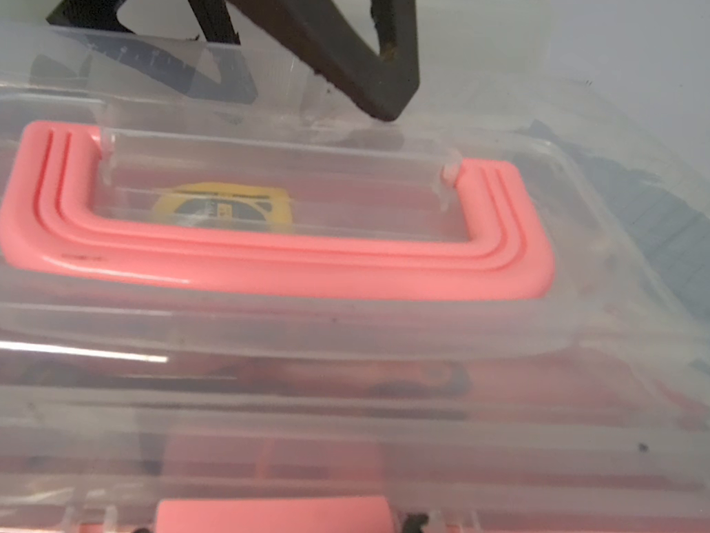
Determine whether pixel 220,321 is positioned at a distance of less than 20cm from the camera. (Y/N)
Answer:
Y.
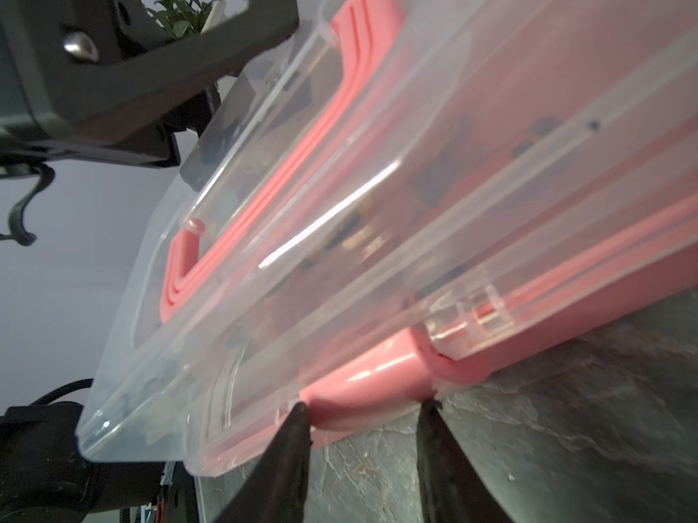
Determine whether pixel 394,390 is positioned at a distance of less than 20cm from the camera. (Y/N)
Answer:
Y.
